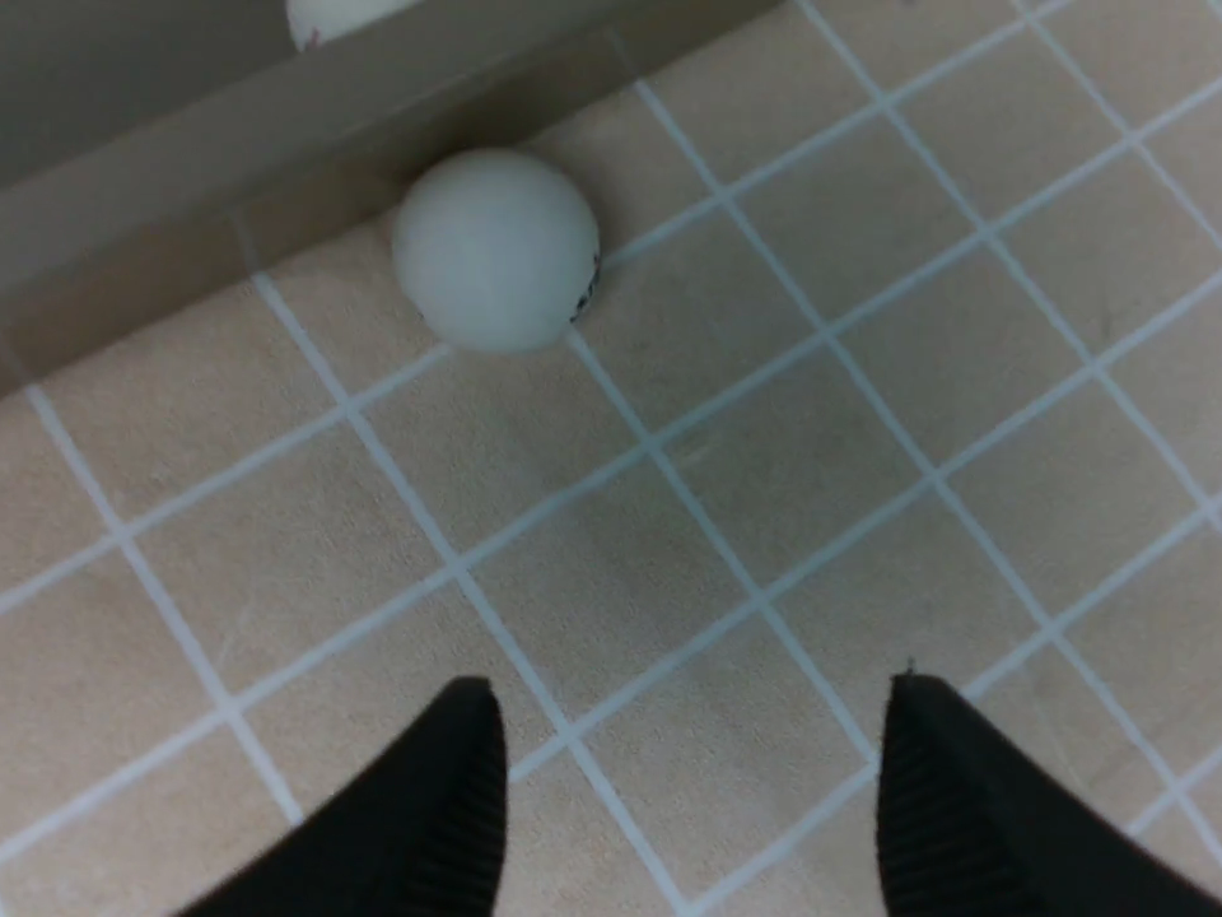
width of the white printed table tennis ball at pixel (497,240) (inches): 1.5
